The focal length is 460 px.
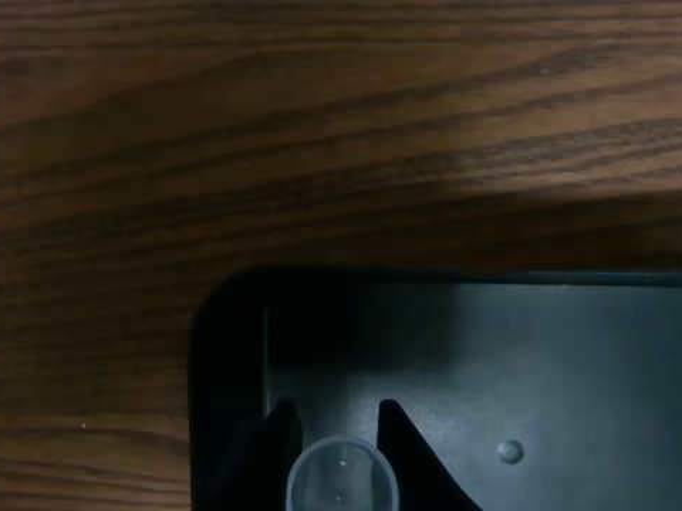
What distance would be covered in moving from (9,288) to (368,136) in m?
0.136

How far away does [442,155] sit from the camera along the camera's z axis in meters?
0.151

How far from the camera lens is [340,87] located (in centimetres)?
15.1

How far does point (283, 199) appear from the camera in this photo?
15.4cm

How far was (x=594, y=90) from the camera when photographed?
14.8 centimetres

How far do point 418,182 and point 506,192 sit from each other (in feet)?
0.095

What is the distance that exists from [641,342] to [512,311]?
0.143 ft

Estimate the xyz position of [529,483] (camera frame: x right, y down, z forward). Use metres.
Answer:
(0.064, 0.077, 0.155)

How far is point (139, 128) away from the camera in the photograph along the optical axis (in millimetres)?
154

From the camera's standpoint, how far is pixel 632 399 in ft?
0.498

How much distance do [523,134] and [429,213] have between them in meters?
0.040

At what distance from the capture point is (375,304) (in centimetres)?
15.3

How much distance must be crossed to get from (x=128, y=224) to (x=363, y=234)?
80 millimetres

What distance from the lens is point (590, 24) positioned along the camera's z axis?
14.7cm

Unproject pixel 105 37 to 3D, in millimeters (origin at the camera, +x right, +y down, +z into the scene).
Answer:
(-79, -73, 153)

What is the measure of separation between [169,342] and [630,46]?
181mm

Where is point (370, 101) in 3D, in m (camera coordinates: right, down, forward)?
(0.010, -0.050, 0.151)

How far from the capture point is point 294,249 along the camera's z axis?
0.154m
